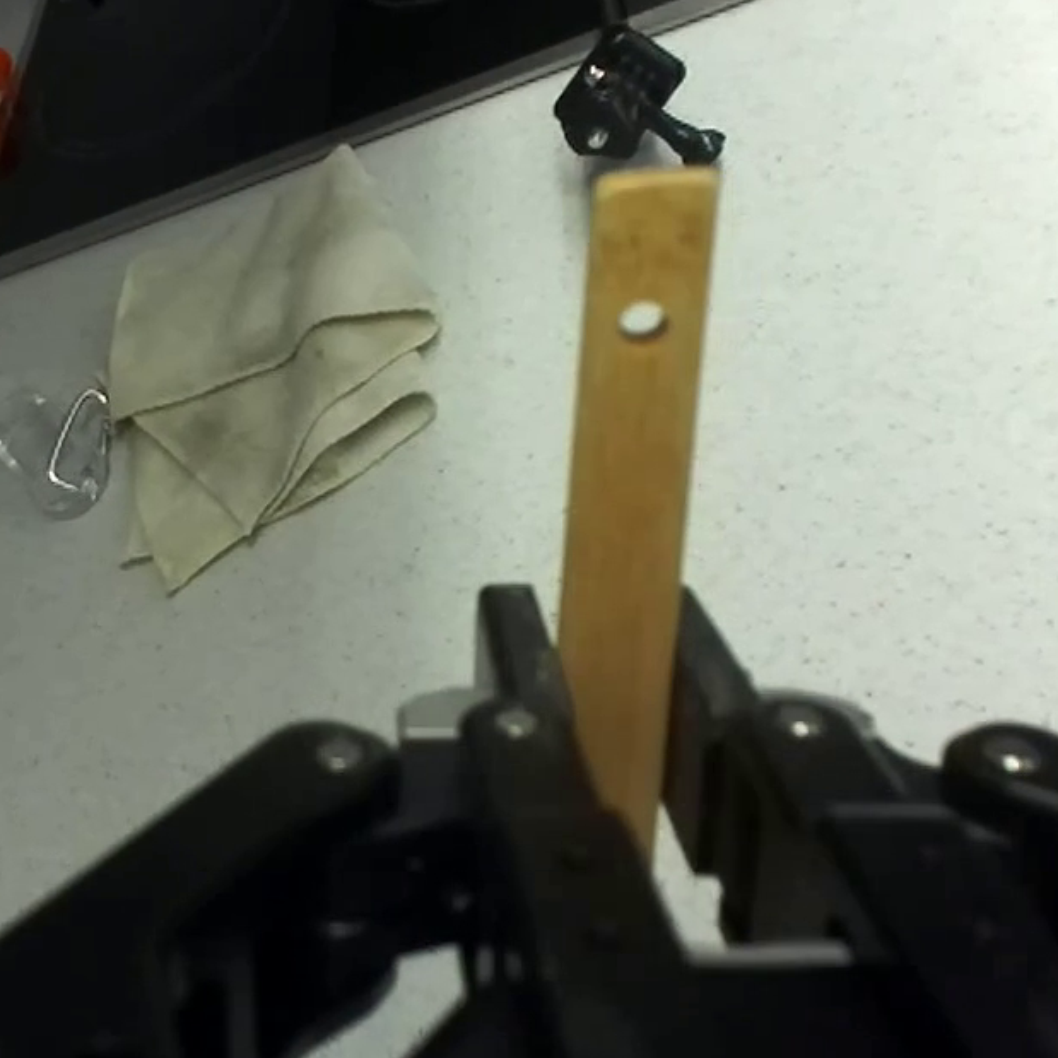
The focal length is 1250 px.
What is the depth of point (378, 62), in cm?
61.7
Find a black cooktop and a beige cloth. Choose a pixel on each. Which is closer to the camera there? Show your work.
Black cooktop: at (310, 12), depth ≈ 67.3 cm
Beige cloth: at (270, 397), depth ≈ 51.2 cm
Comparison: 51.2 < 67.3
Closer: beige cloth
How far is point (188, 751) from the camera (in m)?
0.442
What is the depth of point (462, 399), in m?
0.472
